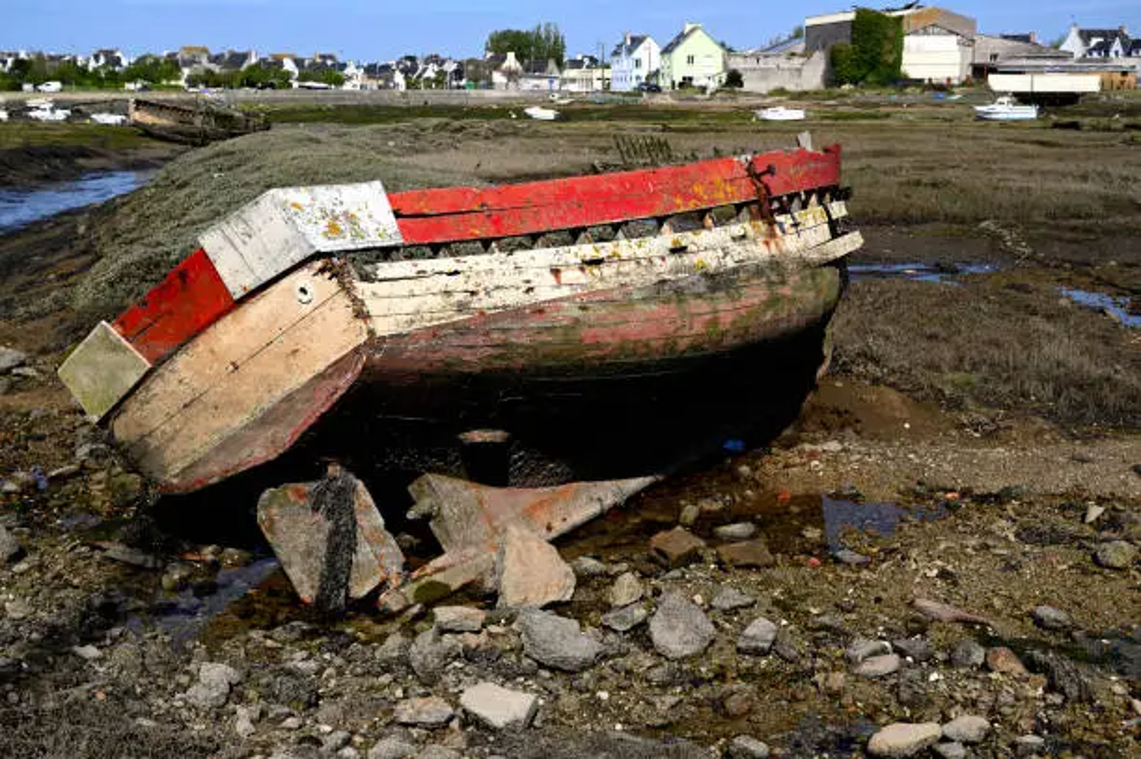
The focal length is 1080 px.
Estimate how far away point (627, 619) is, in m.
5.75
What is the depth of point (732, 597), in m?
5.96
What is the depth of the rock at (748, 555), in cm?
670.7
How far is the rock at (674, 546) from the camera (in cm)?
679.7
